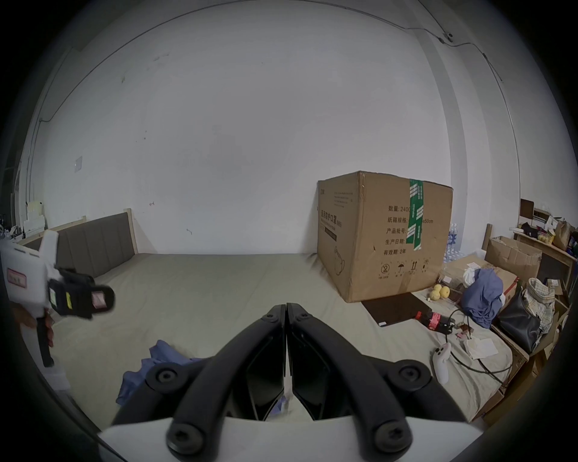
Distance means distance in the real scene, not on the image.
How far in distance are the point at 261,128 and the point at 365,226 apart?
92.1 centimetres

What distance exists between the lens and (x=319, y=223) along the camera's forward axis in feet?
3.679

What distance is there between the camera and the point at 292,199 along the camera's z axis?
1.130m

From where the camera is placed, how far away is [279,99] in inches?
37.64

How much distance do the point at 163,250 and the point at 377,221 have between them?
4.777 ft

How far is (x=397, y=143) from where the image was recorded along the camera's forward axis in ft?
3.478

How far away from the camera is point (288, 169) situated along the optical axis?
42.63 inches

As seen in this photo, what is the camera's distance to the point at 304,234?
119.1 cm

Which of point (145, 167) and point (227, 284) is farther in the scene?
point (145, 167)

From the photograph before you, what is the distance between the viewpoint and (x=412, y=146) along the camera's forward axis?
106.8cm

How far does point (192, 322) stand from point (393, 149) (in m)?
1.612

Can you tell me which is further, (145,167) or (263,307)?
(145,167)

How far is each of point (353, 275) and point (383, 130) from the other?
44.80 inches

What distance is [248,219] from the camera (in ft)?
3.735

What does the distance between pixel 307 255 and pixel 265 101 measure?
3.670 ft

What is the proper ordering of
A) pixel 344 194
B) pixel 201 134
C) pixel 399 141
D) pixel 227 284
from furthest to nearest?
pixel 399 141
pixel 201 134
pixel 227 284
pixel 344 194

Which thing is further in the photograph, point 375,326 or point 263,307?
point 263,307

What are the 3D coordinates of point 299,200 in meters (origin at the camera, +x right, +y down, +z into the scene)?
(0.072, -0.208, 1.135)

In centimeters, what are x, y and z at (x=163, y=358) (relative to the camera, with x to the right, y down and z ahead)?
(-35.2, 35.6, 30.5)

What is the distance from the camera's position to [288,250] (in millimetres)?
1207

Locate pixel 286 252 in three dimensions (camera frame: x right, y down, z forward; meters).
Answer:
(-0.018, 0.149, 1.210)

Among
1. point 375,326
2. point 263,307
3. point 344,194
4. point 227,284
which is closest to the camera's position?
point 375,326

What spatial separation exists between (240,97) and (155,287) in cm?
129.0
